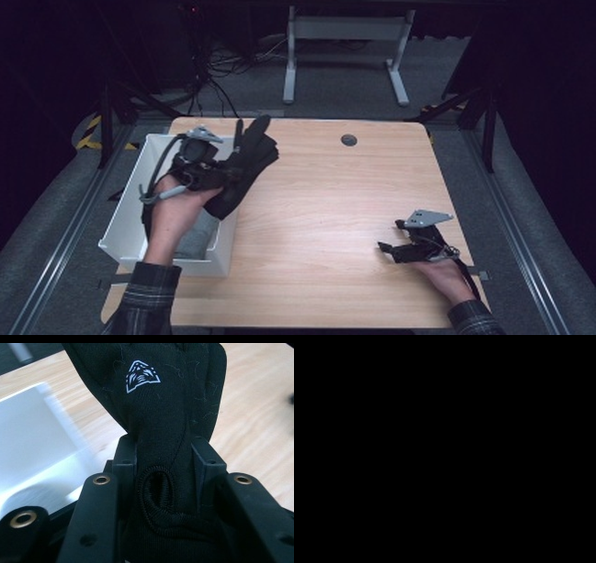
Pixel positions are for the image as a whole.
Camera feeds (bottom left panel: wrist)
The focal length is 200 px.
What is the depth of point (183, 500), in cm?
8.8
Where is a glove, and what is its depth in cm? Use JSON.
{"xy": [168, 412], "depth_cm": 9.8}
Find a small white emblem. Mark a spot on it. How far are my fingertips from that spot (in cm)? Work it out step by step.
Where the fingertips would meet: pixel (164, 456), depth ≈ 11.2 cm
Small white emblem: pixel (141, 376), depth ≈ 10.2 cm
Forward = object depth - fingertip depth = 10.2 - 11.2 = -1.0 cm
Right of the fingertips ≈ -1.3 cm
Down from the fingertips ≈ -4.1 cm
Straight-line distance = √(forward² + right² + down²) = √((-1.0)² + (-1.3)² + (-4.1)²) = 4.4 cm
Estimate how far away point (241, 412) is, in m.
0.386
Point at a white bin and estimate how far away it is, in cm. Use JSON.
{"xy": [7, 448], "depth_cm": 22.7}
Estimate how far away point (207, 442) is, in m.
0.103
